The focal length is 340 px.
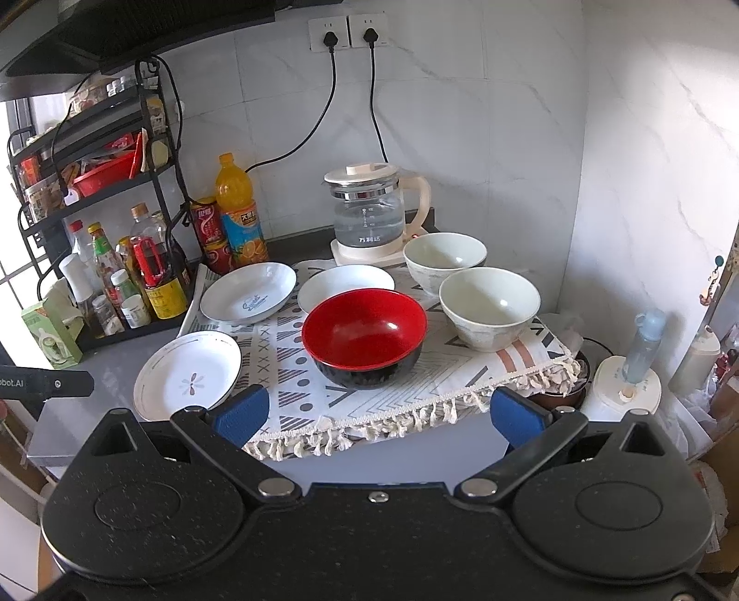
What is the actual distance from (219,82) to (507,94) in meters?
0.729

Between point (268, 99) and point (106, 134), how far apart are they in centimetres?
39.9

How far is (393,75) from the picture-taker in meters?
0.678

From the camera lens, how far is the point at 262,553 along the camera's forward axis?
39 mm

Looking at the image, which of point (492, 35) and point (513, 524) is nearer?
point (513, 524)

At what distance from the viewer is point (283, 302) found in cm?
62.0

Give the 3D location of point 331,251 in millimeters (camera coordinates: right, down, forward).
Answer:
(-110, -129, 814)

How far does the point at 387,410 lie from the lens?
44.7cm

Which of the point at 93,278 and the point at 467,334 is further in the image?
the point at 93,278

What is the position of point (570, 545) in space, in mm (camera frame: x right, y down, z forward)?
(30, 37, 37)

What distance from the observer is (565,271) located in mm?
1187

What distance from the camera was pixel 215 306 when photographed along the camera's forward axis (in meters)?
0.655

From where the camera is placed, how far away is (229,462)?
6.2 centimetres

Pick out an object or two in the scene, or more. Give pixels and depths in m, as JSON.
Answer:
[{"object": "red bowl", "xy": [365, 335], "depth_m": 0.530}]

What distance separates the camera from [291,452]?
1.377ft

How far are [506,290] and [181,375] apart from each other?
57.1 cm

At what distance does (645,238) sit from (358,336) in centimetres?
89.1

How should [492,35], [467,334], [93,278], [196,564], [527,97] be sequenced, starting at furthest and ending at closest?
[527,97], [492,35], [93,278], [467,334], [196,564]
